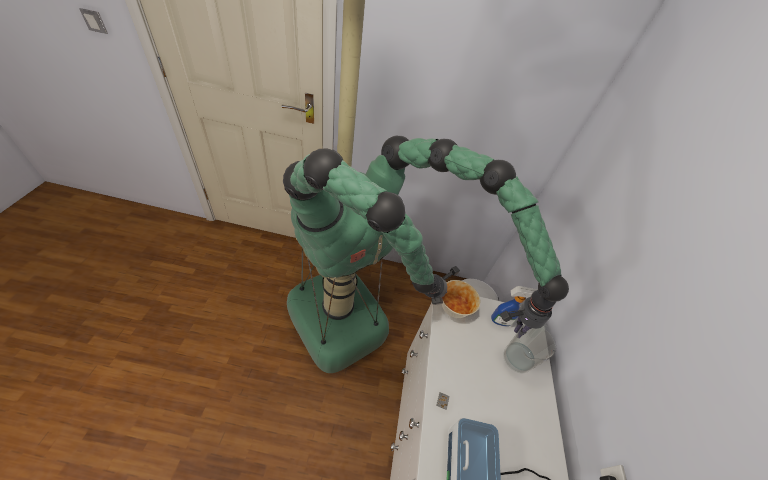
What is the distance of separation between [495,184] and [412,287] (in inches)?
54.39

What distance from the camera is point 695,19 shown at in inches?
37.13

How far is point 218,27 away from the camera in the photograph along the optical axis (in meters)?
1.419

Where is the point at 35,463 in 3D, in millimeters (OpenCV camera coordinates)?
(-1451, 930, 1385)

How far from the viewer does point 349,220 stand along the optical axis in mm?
1150

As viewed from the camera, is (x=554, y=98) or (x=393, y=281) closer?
(x=554, y=98)

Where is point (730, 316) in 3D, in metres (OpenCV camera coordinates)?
(0.700, 0.154, 0.672)

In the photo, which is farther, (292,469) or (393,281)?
(393,281)

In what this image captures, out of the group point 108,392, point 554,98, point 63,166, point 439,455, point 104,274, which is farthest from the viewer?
point 63,166

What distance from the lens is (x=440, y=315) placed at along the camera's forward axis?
1.285 metres

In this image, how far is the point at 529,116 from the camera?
1.446 metres

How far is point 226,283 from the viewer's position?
205.2 cm

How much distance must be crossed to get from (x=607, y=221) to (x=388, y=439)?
1361 mm

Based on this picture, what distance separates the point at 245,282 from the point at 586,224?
1.849m

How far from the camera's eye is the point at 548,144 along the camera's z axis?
4.994 ft

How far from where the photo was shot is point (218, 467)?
57.46 inches

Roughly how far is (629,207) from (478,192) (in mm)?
808

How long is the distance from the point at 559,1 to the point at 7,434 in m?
2.791

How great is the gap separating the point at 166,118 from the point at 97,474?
1686mm

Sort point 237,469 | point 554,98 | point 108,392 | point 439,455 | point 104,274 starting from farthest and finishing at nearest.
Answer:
point 104,274 → point 108,392 → point 237,469 → point 554,98 → point 439,455

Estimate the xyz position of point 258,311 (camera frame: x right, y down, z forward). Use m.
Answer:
(-0.739, 0.421, 1.961)

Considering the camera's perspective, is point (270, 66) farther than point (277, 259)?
No

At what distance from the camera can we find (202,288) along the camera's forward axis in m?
2.007
